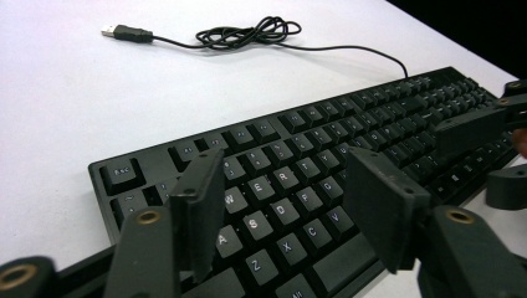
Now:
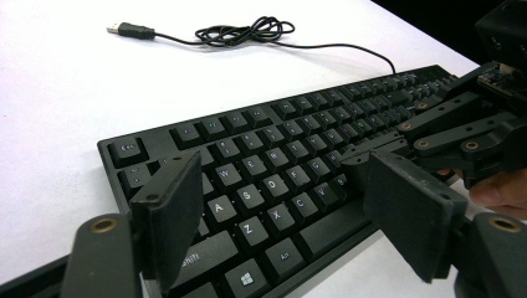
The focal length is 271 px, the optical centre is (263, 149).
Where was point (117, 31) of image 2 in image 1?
[113, 35]
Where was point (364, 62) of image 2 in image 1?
[375, 65]
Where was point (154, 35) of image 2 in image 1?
[152, 38]
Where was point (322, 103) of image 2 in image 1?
[333, 113]
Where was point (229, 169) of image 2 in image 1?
[234, 193]
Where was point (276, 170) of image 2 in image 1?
[285, 193]
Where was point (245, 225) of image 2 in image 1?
[252, 260]
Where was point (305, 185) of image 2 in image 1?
[317, 210]
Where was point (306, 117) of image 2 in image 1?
[316, 129]
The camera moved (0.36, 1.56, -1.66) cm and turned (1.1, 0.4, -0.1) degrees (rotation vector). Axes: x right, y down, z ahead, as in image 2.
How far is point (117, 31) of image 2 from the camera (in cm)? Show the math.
Match in image 1: (113, 35)
Lens distortion: small
With the camera's turn undone = (113, 35) rotated by (-1.1, -0.4, 0.1) degrees = (112, 40)
Shift in y = 40 - 31 = 9 px, too small to triangulate
Depth: about 27.7 cm
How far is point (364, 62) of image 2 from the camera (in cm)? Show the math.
Match in image 1: (375, 65)
Lens distortion: small
With the camera's turn undone = (375, 65) rotated by (-1.1, -0.4, 0.1) degrees = (372, 71)
Shift in y = 71 - 62 = 9 px, too small to triangulate
Depth: about 37.2 cm
